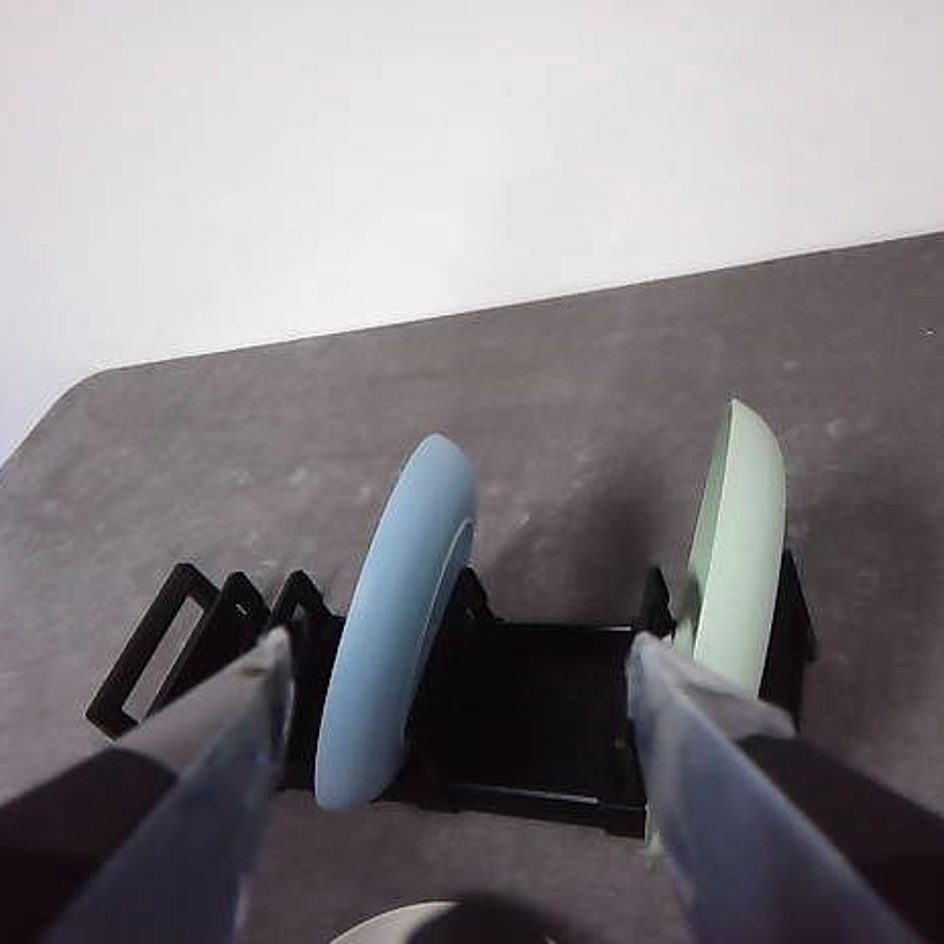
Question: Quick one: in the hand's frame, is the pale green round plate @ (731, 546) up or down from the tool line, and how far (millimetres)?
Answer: The TCP, moving up or down in the end effector's frame to center on the pale green round plate @ (731, 546), needs to go 61mm down.

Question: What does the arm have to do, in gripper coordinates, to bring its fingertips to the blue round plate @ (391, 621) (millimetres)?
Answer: The fingertips will meet the blue round plate @ (391, 621) after a gripper-frame move of 30mm to the left, 120mm down and 223mm forward.

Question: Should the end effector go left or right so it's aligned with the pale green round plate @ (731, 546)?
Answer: For the pale green round plate @ (731, 546), it's right.

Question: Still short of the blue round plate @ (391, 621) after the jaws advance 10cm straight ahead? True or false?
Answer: true

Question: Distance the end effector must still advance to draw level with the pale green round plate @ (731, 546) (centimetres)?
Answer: 17.2cm in the pointing direction.

